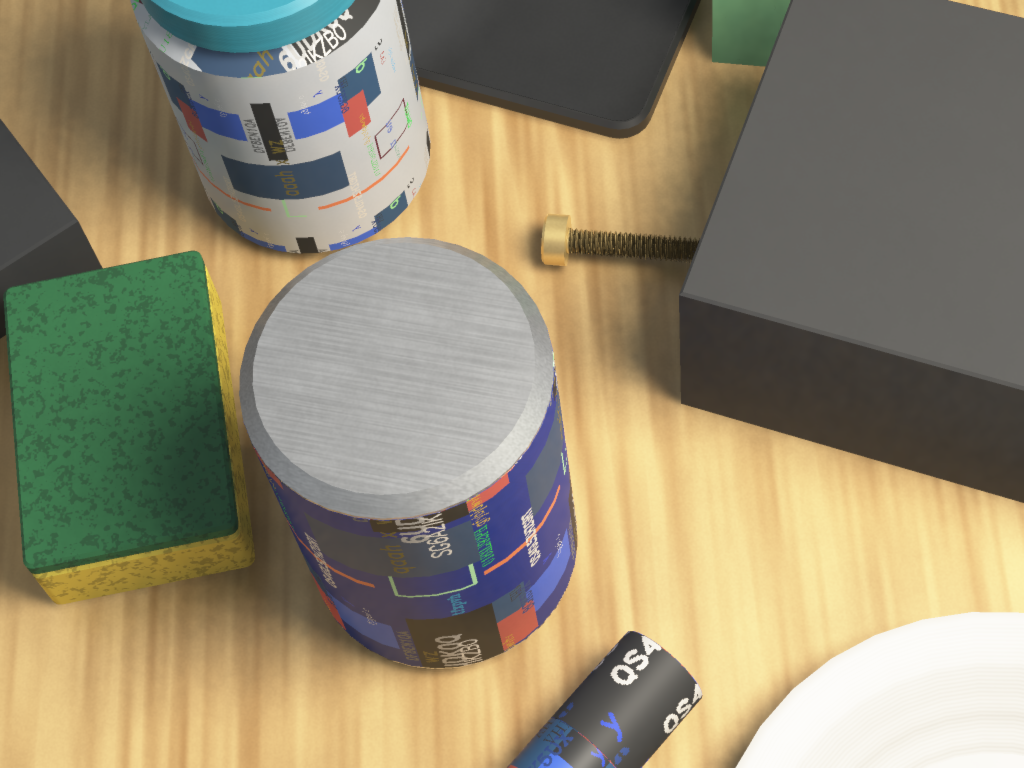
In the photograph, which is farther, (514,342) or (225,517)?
(225,517)

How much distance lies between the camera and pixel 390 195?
0.596 meters

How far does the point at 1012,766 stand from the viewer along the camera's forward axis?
0.517m

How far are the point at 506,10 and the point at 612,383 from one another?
0.439ft

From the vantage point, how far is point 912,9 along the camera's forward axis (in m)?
0.555

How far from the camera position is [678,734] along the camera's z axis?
533mm

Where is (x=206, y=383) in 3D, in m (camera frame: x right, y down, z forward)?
(-0.085, 0.000, 0.559)

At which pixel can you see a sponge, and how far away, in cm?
(125, 429), 55.5 cm

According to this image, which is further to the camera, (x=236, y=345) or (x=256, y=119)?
(x=236, y=345)

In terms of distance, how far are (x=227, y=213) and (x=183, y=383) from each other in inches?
2.60

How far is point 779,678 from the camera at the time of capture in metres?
0.538

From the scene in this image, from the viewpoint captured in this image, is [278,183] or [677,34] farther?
[677,34]

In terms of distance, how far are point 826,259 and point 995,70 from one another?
0.075 meters

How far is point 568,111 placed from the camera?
61.8 centimetres

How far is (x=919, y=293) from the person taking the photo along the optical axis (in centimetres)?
51.4

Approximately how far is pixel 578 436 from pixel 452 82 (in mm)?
126

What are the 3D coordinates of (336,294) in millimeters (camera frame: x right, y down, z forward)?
(-41, -21, 475)

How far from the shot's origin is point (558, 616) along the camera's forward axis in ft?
1.807

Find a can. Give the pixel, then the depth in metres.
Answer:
[416, 447], 0.455 metres
